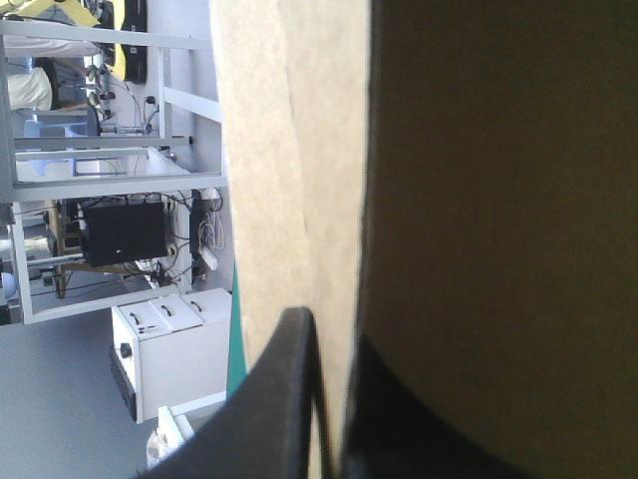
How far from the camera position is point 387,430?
0.226ft

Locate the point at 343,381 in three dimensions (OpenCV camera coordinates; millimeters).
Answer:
(5, 29, 85)

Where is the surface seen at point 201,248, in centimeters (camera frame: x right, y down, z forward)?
(-64.5, 19.4, 281.1)

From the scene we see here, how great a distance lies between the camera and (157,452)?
59.95 inches

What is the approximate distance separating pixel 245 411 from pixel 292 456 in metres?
0.015

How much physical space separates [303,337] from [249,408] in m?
0.025

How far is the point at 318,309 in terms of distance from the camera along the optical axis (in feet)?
0.349

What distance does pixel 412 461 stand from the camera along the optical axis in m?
0.061

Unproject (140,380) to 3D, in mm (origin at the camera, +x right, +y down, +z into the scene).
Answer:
(-731, 694, 2077)

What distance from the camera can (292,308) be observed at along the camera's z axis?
0.383 ft

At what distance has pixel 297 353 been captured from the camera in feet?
0.306

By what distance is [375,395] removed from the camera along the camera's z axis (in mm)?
79

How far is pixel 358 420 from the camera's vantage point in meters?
0.072

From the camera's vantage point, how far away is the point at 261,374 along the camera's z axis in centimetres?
8.7
